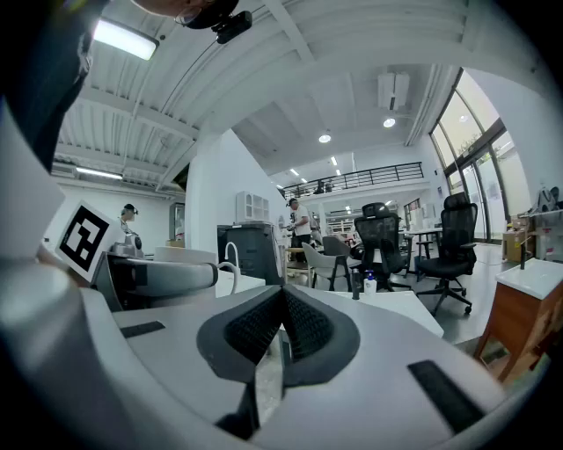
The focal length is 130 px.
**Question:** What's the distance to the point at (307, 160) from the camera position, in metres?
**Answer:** Roughly 6.645 metres.

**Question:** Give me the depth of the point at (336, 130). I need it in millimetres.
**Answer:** Maybe 5217 millimetres.

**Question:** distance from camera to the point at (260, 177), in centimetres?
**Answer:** It's roughly 417.5 centimetres from the lens.

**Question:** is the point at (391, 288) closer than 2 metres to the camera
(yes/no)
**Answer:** yes

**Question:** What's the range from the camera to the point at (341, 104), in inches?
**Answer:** The camera is 151.9 inches from the point at (341, 104).

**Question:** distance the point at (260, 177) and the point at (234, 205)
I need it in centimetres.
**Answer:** I get 166.8 centimetres.

